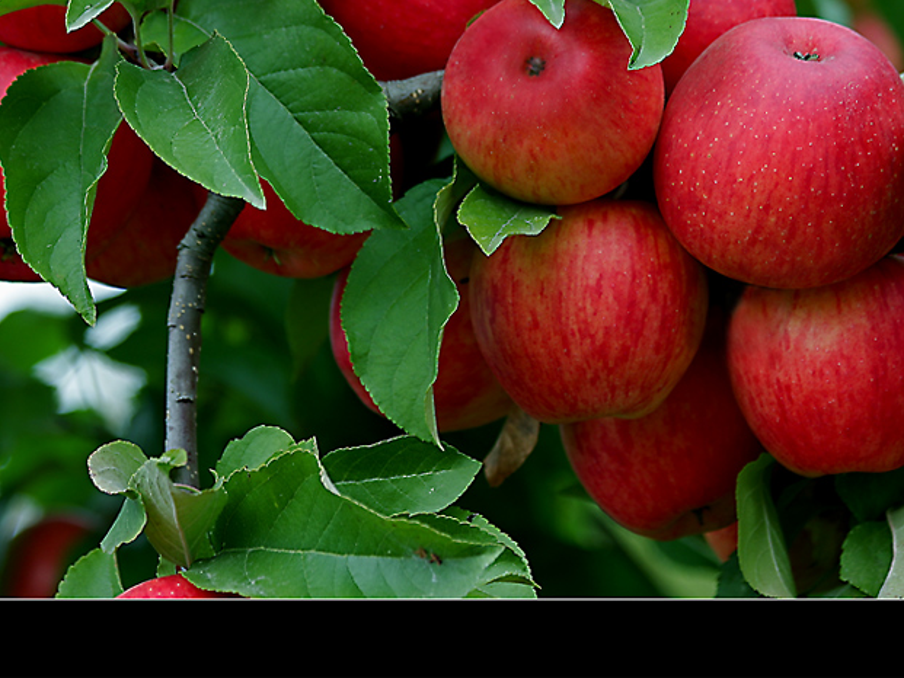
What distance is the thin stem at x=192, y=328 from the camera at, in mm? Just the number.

580

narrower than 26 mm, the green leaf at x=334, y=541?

no

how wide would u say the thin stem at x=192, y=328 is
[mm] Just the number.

10

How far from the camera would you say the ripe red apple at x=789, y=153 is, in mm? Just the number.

543

